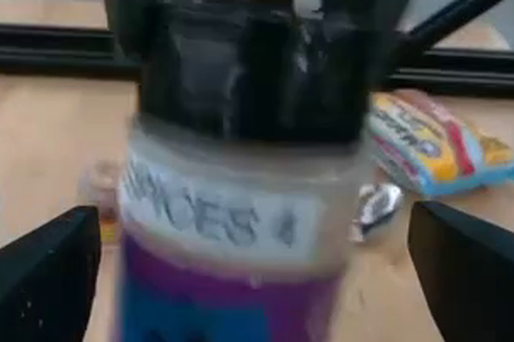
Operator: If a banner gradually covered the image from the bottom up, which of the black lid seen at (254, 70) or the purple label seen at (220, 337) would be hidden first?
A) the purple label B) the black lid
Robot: A)
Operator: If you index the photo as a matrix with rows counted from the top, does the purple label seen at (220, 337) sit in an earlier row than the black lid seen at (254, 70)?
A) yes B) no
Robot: B)
